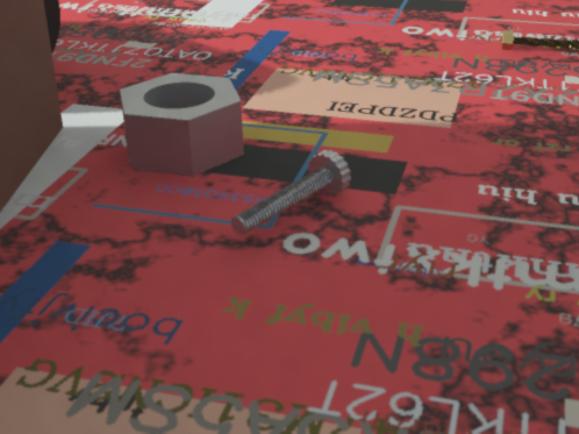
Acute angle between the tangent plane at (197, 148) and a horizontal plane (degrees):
90 degrees
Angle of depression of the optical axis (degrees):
30 degrees
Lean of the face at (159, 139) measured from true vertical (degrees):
0 degrees
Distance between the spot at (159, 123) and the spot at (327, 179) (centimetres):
5.8 cm
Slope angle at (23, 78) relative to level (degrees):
90 degrees
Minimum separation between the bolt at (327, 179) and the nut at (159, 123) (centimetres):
3.3 cm
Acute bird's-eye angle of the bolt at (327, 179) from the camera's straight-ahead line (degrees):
42 degrees
